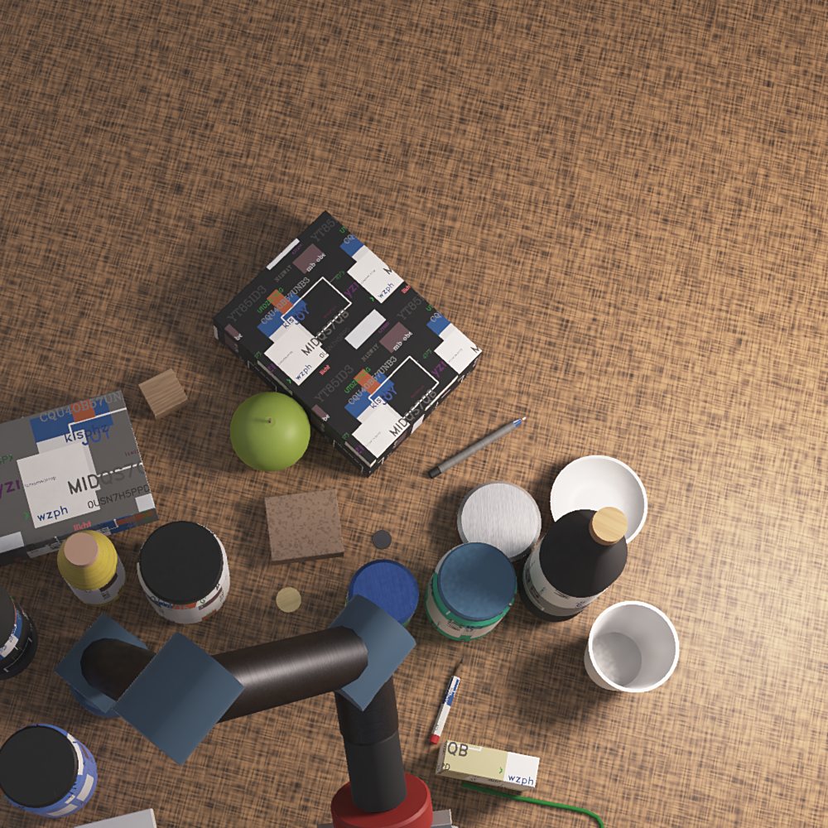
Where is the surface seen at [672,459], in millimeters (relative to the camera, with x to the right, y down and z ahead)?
(269, 48, 1772)

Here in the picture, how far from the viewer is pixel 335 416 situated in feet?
5.56

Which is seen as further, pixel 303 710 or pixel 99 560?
pixel 303 710

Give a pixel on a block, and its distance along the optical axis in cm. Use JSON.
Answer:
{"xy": [163, 394], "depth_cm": 172.9}

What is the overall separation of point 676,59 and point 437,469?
0.55 m

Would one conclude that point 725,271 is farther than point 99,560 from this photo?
Yes

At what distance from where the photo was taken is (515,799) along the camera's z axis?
166.3cm

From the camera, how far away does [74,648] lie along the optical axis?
1559 mm

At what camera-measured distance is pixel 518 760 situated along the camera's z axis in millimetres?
1604

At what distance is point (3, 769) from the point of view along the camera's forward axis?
4.889ft

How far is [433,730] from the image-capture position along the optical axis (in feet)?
5.49

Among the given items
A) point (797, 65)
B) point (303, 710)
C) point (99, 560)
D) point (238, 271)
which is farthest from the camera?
point (797, 65)

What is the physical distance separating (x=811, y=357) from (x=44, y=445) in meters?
0.80

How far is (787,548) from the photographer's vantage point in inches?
69.12

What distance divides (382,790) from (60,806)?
32.3cm

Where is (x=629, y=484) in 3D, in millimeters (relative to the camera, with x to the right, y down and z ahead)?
(221, 72, 1743)

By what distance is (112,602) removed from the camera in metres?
1.69

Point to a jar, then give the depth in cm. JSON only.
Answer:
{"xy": [46, 771], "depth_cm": 149.3}

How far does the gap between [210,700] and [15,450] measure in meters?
0.58
